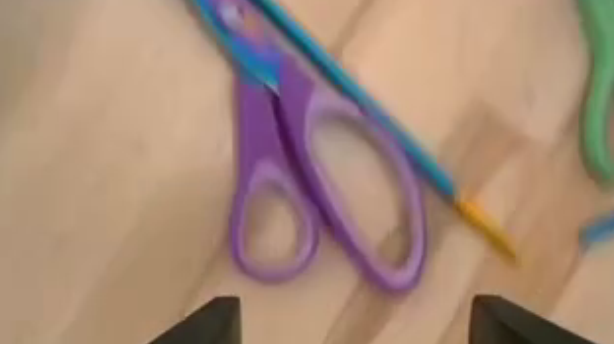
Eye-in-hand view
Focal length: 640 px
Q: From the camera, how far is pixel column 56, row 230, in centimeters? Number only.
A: 21.9
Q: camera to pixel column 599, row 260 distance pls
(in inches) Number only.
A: 11.2
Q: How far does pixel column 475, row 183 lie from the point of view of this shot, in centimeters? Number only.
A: 26.5
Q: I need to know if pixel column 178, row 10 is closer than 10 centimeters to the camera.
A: no
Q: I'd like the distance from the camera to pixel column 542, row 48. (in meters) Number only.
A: 0.270
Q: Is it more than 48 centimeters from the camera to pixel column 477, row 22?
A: no
